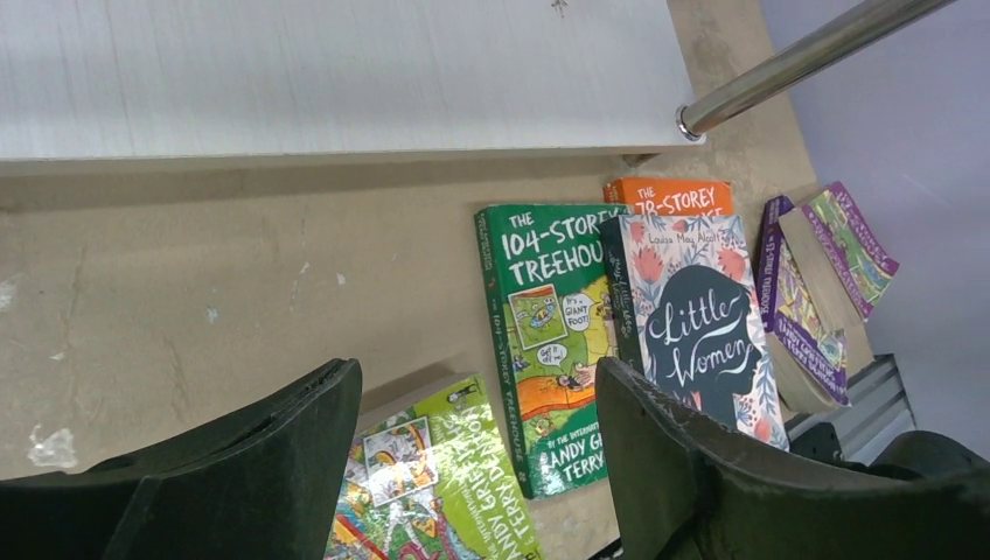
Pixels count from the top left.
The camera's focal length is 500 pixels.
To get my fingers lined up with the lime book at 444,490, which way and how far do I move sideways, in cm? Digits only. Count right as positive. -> -2.5
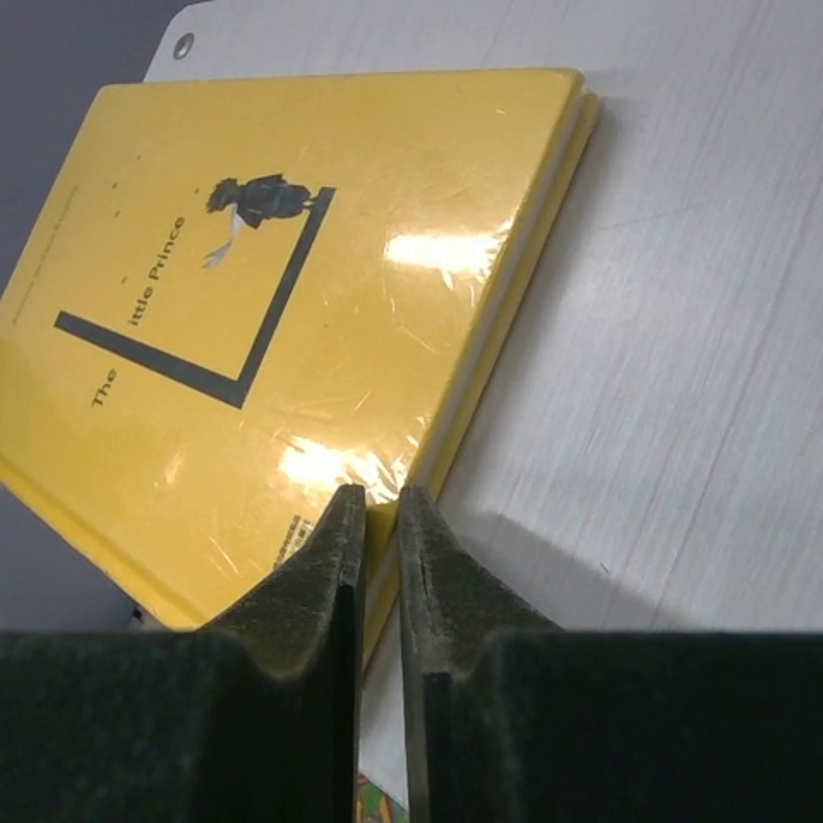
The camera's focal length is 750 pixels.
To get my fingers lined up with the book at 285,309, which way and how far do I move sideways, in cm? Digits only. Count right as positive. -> -2.3
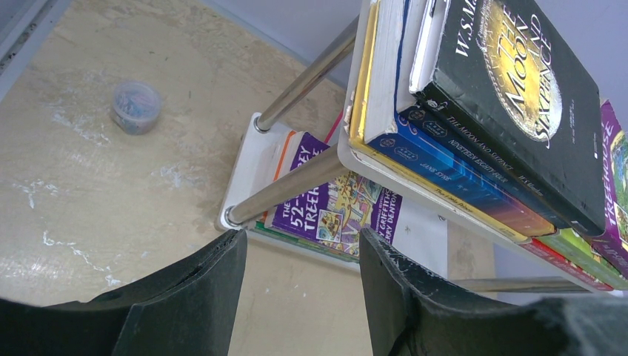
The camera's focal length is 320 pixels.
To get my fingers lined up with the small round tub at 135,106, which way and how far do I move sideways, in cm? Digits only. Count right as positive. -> -24.6
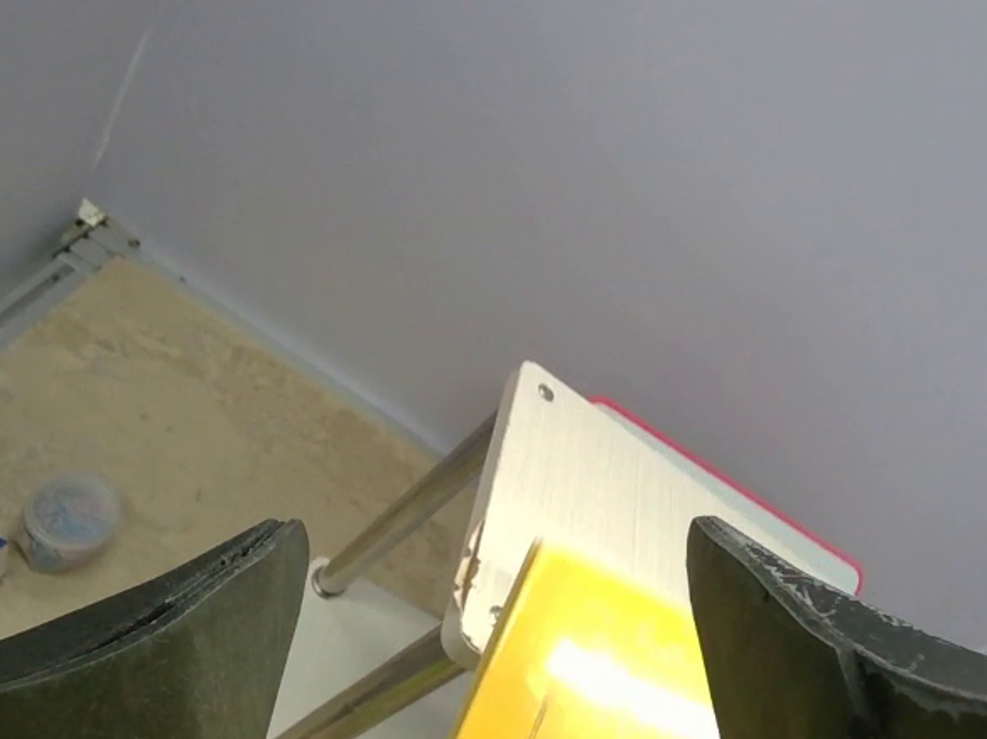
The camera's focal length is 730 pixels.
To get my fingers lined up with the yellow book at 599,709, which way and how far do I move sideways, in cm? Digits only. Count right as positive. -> 3.0
